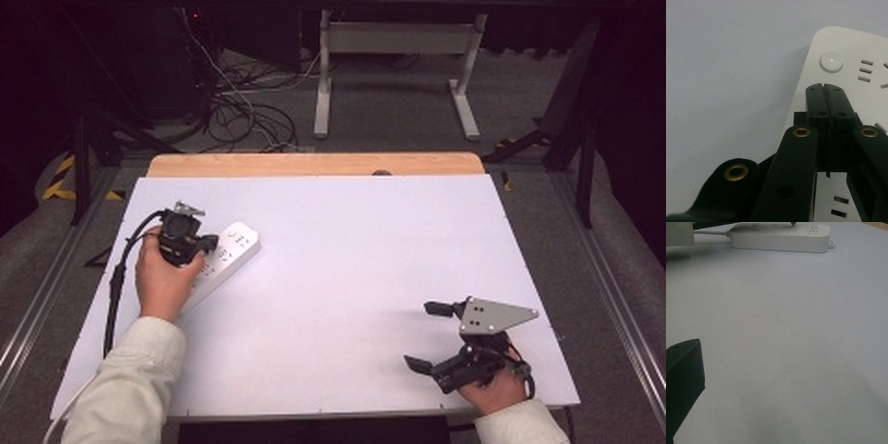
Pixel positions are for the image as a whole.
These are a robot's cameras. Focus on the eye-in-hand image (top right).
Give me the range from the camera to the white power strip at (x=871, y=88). Approx. 5 in.
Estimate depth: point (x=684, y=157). Approx. 6 in.
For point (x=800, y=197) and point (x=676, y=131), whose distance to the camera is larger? Point (x=676, y=131).
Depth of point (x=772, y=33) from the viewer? Approx. 7 in.
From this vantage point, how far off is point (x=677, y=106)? Approx. 6 in.
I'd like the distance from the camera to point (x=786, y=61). Approx. 7 in.
